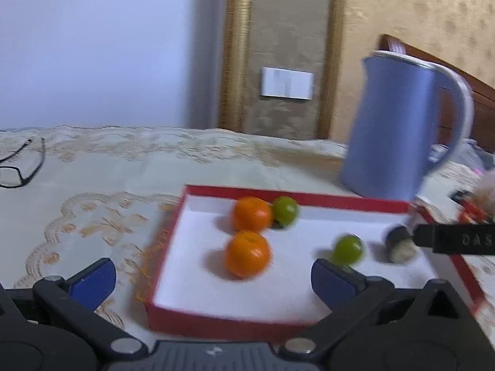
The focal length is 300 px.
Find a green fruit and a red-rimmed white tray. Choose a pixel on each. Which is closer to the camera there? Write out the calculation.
Green fruit: pixel (285, 208), depth ≈ 32.6 cm
Red-rimmed white tray: pixel (196, 298), depth ≈ 23.8 cm
Compare the depths: 23.8 < 32.6
Closer: red-rimmed white tray
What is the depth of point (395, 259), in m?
0.274
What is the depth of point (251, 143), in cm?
60.3
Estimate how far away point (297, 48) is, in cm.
83.5
